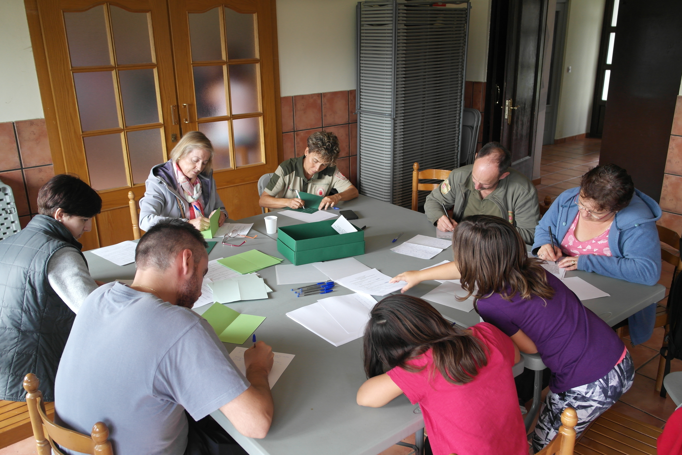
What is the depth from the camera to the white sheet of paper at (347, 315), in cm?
199.1
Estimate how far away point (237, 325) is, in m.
1.905
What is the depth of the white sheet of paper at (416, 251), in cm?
258.6
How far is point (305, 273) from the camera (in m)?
2.316
